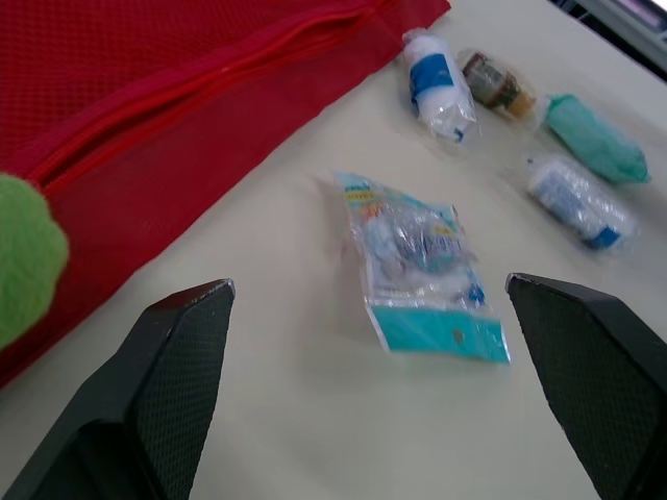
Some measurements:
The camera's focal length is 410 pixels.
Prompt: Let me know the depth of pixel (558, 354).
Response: Approx. 8.1 centimeters

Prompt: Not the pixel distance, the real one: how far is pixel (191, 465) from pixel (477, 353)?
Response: Approx. 12.9 centimeters

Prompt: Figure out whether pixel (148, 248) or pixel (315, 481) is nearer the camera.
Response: Pixel (315, 481)

